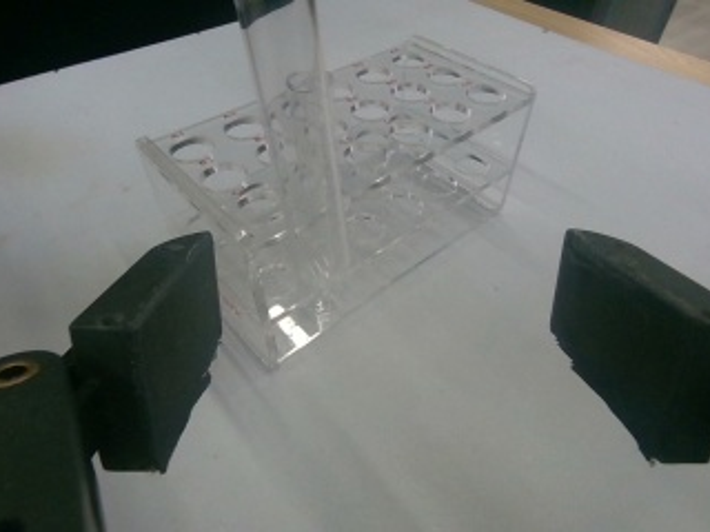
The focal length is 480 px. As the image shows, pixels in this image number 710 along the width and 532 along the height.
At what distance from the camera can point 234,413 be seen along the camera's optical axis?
188 millimetres

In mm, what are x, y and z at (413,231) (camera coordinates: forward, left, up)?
(249, -30, 18)

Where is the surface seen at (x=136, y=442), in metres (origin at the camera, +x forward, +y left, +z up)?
(0.071, 0.032, -0.026)

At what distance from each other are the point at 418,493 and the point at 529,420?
5.2 cm

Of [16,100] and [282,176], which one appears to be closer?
[282,176]

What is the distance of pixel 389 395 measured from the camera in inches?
7.58

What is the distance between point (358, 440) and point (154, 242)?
15.0cm

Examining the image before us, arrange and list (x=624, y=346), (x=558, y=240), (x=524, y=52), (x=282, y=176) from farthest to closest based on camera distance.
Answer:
(x=524, y=52), (x=558, y=240), (x=282, y=176), (x=624, y=346)

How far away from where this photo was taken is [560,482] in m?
0.169

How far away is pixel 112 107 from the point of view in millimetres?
346

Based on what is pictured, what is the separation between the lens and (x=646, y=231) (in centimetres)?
25.7

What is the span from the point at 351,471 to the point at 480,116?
15.0 centimetres

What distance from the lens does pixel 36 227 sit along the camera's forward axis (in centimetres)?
26.2

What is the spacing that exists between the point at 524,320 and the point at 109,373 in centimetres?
18.6

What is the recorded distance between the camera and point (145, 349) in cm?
6.9

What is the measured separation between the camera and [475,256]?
244 mm

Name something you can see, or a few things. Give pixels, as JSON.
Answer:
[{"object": "acrylic rack", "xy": [460, 145]}]

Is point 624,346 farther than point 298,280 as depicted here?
No
